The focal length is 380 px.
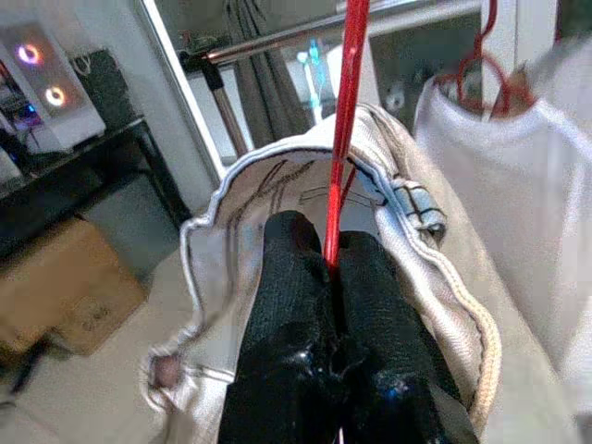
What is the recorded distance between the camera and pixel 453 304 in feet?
0.277

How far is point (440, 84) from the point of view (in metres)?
0.461

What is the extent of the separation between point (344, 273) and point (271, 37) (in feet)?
1.543

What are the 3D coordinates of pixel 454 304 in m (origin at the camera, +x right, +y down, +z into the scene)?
(0.036, 0.020, 0.084)

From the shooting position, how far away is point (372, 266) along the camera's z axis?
75 millimetres

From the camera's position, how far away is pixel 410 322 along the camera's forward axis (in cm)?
6.4

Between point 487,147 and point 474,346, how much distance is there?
38.5cm

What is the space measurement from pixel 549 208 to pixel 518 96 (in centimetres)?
12.6

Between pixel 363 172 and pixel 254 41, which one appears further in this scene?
pixel 254 41

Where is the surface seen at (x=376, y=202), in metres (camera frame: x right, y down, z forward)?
(0.024, -0.004, 0.108)

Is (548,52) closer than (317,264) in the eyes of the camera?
No

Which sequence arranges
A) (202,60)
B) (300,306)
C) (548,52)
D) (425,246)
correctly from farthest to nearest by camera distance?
(202,60), (548,52), (425,246), (300,306)

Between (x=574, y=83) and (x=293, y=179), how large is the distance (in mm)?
375

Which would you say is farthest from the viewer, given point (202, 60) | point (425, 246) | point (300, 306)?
point (202, 60)

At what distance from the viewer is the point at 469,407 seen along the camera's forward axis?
0.074m

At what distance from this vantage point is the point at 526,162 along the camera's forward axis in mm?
367

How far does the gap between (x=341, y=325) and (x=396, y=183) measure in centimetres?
5.0

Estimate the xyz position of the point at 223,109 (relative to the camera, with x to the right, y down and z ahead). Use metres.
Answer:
(-0.113, -0.172, 0.594)

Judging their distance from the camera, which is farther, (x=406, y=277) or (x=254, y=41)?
(x=254, y=41)

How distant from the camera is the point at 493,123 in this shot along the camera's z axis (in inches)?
15.49

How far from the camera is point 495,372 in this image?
0.245ft

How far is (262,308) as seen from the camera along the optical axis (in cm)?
6.6
